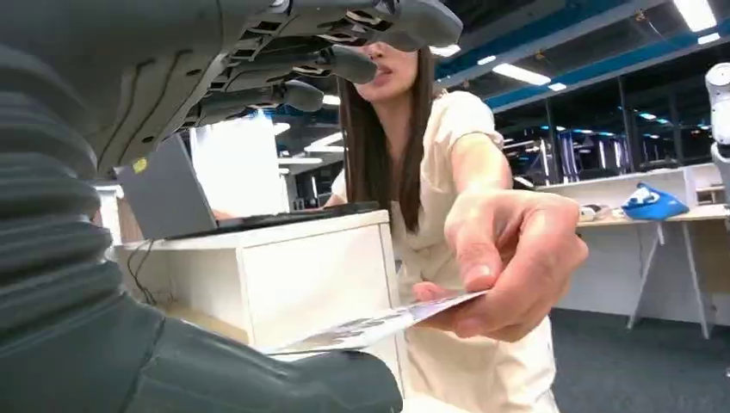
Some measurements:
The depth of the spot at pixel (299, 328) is 42 centimetres.
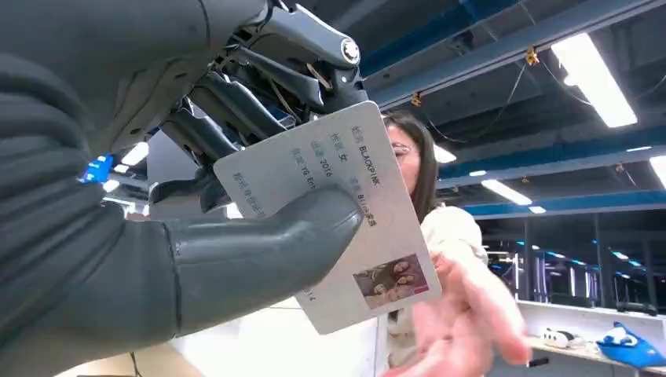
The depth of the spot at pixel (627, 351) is 159 centimetres.
